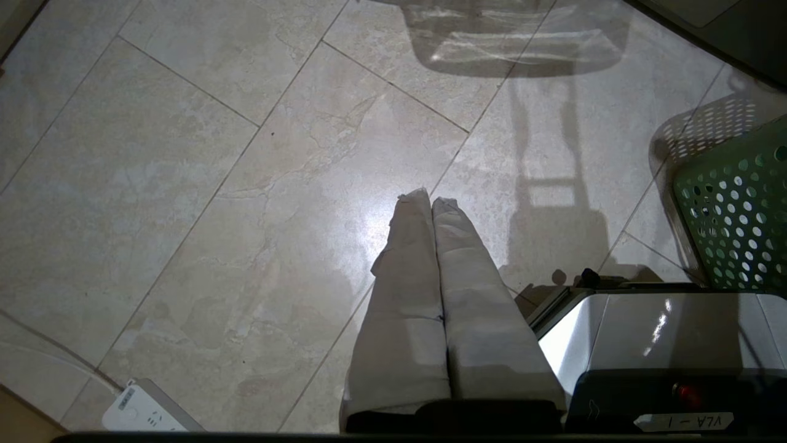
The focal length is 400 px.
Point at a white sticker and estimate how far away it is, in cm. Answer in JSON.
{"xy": [703, 420], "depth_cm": 48.1}
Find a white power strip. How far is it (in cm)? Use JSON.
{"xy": [143, 411], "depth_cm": 71.2}
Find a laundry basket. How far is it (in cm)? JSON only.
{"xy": [730, 182], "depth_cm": 60.6}
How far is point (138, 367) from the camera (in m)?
0.739
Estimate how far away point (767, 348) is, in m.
0.481
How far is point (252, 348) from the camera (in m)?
0.735
